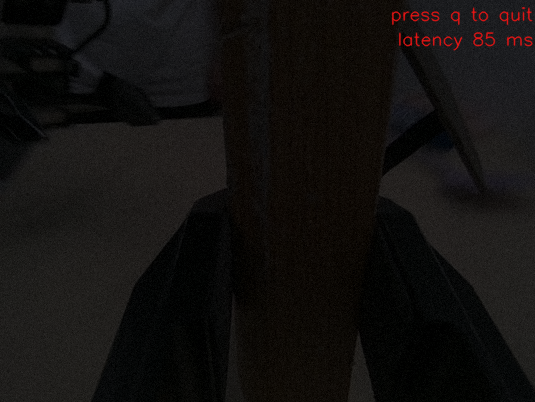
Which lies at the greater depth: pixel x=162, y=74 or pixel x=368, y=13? pixel x=162, y=74
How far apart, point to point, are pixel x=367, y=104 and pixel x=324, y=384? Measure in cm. 6.7
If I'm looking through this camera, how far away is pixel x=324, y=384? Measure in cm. 9.3
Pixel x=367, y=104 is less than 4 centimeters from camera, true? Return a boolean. False
